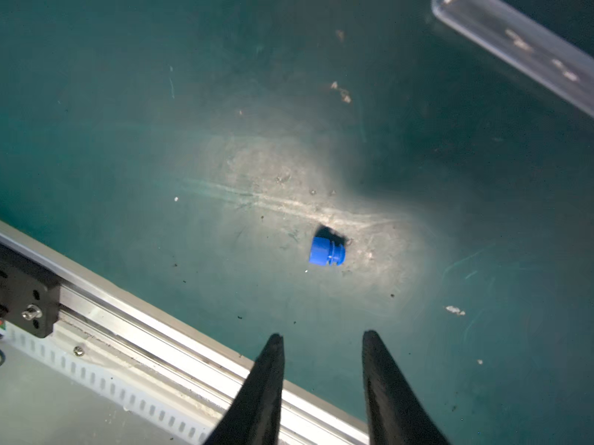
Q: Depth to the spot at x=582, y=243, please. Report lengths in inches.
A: 4.7 inches
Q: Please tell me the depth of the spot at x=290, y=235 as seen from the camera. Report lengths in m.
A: 0.160 metres
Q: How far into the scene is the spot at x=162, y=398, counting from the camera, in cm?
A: 25.5 centimetres
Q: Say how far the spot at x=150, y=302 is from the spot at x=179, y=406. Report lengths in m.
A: 0.110 metres
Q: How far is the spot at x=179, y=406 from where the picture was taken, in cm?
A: 25.4 centimetres
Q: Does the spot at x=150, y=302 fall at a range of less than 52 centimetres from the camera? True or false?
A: True
